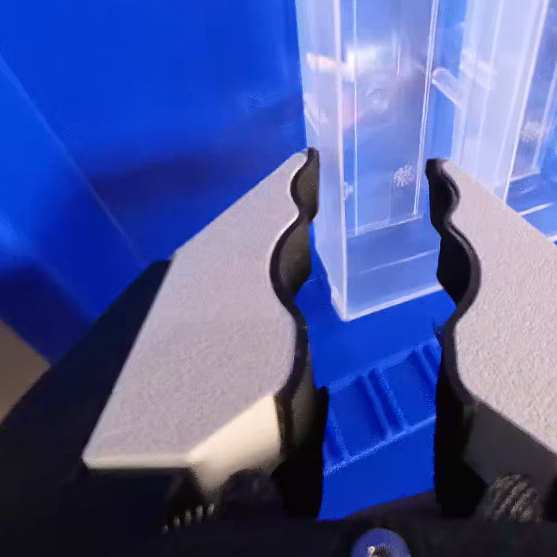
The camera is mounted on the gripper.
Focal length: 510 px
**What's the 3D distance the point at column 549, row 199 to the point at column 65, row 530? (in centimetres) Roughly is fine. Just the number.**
20

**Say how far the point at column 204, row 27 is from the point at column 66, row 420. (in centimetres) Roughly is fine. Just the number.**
11

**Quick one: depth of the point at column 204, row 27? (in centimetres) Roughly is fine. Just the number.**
14

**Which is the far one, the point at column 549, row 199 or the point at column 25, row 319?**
point at column 549, row 199

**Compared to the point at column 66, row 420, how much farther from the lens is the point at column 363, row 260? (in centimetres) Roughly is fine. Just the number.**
12

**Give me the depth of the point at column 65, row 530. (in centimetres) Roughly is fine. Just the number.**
7

